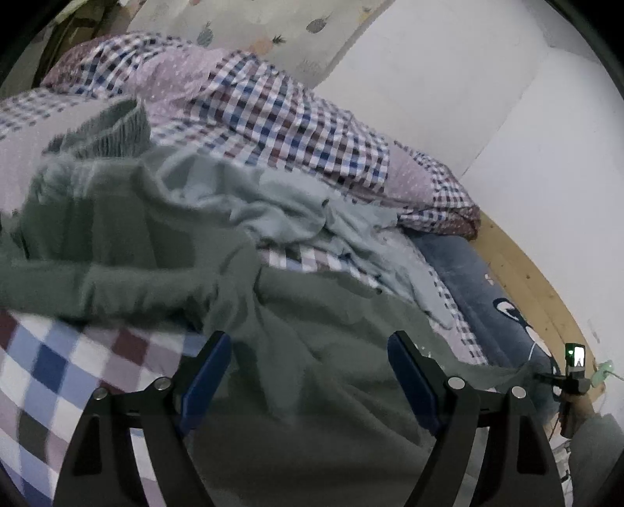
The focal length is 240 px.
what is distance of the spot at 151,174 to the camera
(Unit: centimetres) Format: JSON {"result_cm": 17.0}
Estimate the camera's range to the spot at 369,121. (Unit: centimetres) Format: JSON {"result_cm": 99.9}
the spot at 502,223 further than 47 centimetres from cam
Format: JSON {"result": true}
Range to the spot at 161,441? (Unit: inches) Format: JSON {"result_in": 1.7}
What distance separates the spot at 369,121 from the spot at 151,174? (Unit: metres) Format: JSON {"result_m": 1.147}
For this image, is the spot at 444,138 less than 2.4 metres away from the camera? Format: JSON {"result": true}
